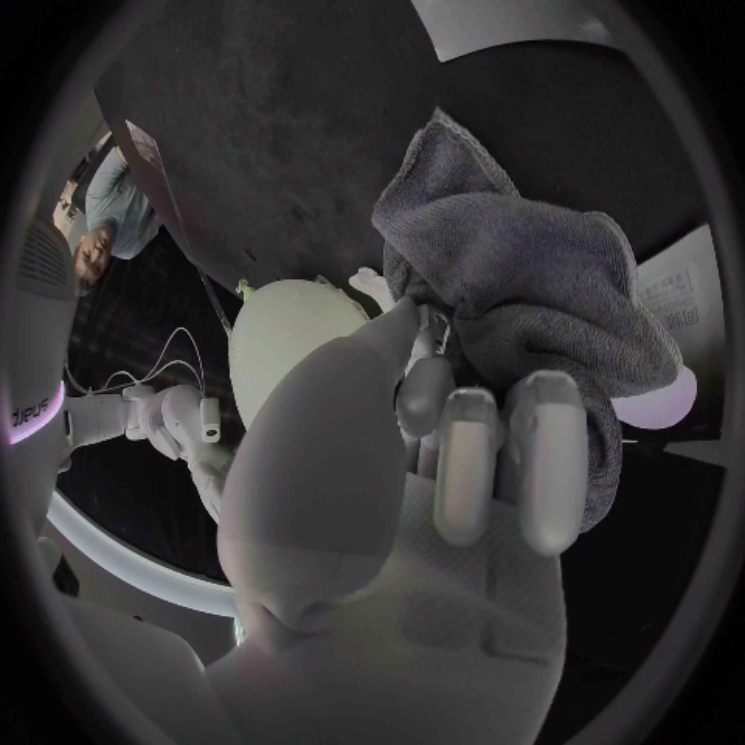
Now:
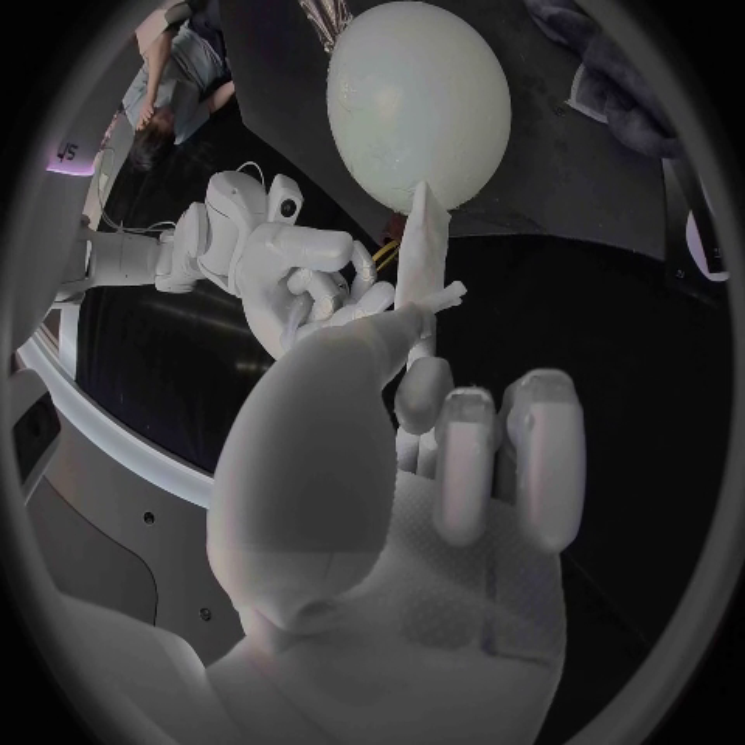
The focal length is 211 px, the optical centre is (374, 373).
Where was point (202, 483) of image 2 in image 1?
[185, 583]
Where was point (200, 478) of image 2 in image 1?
[183, 579]
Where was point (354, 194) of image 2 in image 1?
hidden
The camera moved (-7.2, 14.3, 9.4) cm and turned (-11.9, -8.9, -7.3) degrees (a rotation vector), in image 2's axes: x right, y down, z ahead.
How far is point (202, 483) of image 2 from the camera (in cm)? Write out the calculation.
Same point in image 1: (185, 583)
Lens distortion: too large to triangulate
Estimated depth ≈ 89.9 cm
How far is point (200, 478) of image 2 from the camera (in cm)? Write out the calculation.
Same point in image 1: (183, 579)
Lens distortion: too large to triangulate
Estimated depth ≈ 90.0 cm
